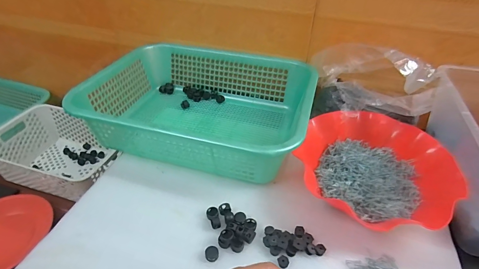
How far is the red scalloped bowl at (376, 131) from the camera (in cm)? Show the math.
Edge pixels: (307, 124), (453, 214)
Physical size ~ 25.7 cm
Size in the image = sqrt((453 - 307)**2 + (214 - 124)**2) = 172 px
Focal length ~ 300 px
Distance = focal length * physical size / size in the image = 300 * 25.7 / 172 = 44.8 cm
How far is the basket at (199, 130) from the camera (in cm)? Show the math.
Edge pixels: (72, 88), (304, 140)
Physical size ~ 44.8 cm
Size in the image = sqrt((304 - 72)**2 + (140 - 88)**2) = 238 px
Distance = focal length * physical size / size in the image = 300 * 44.8 / 238 = 56.5 cm
